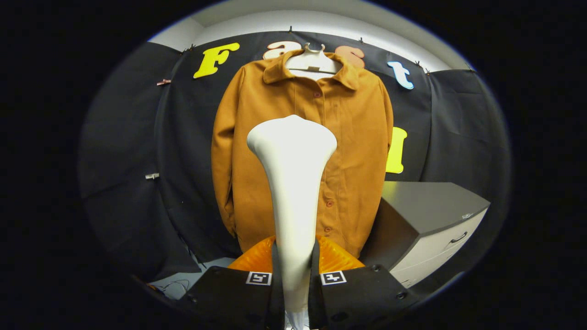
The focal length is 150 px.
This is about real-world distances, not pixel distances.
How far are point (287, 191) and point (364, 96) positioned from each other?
32.9 cm

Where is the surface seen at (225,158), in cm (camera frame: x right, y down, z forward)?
(-15.5, -3.2, 29.7)

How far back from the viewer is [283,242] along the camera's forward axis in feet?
0.35

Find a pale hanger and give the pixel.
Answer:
(312, 62)

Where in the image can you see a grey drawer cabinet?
(431, 224)

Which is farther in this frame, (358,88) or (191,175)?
(191,175)

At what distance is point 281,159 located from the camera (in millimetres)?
111

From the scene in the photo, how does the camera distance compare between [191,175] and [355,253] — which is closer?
[355,253]

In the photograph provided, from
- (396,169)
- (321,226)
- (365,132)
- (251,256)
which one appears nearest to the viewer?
(251,256)

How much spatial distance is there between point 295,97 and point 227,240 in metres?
1.04

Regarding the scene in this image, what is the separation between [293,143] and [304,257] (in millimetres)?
105

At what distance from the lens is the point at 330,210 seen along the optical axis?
1.066ft

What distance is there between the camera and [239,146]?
29.0 centimetres

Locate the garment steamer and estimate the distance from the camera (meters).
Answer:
(293, 183), 0.109 meters

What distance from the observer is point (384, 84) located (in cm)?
64.0

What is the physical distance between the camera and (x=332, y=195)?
1.055 feet

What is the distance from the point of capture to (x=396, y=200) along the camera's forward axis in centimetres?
29.0

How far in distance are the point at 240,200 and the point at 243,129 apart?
0.17 metres

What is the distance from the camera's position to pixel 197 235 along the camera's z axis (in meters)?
0.82

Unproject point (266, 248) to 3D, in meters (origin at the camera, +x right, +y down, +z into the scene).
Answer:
(-0.026, 0.072, 0.105)

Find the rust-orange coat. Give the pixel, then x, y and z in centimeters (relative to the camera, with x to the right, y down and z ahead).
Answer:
[348,137], at (11.0, -8.2, 30.1)
